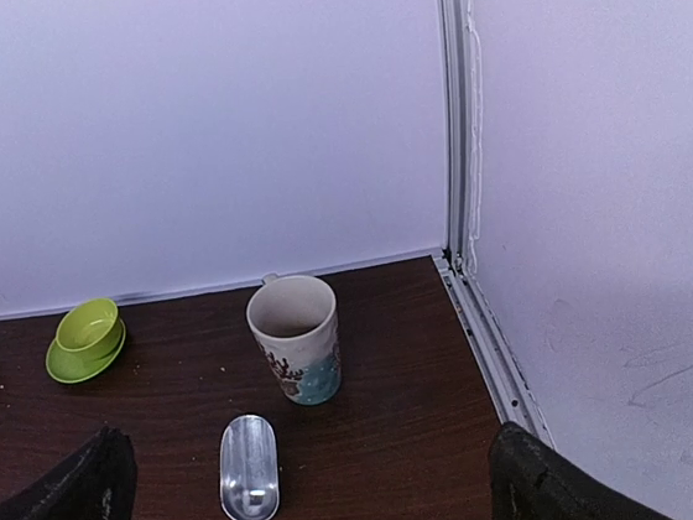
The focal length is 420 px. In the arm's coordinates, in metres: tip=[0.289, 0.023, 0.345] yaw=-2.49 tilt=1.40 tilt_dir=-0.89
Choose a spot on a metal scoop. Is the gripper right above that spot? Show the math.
Metal scoop: pixel (249, 469)
Going straight down, the gripper lands: below the image
Offset right in the image: about -0.114 m
Offset up in the image: about 0.132 m
Image right, in the arm's axes = (cos(yaw), sin(yaw)) = (cos(-2.49), sin(-2.49)) = (-0.795, -0.606)
Image up, in the arm's axes = (-sin(yaw), cos(yaw)) = (0.606, -0.795)
Move = offset right * image right + offset up * image up = -0.114 * (-0.795, -0.606) + 0.132 * (0.606, -0.795) = (0.171, -0.036) m
Goal = tip + move = (0.289, 0.023) + (0.171, -0.036) = (0.460, -0.013) m
Length of the move = sqrt(0.171^2 + (-0.036)^2) = 0.175 m
Lined up (within 0.02 m)? 0.175 >= 0.02, so no
